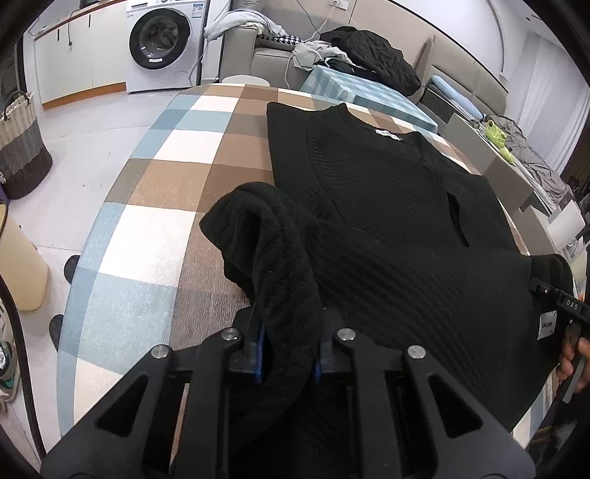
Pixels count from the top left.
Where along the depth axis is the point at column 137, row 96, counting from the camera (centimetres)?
134.3 centimetres
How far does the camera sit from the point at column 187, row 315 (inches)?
5.2 inches
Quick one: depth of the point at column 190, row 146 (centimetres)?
23.7 centimetres
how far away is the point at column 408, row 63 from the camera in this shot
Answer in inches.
77.8 inches
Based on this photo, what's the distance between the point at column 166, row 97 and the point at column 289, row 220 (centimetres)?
202.5 centimetres
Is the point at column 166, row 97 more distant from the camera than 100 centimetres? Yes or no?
Yes
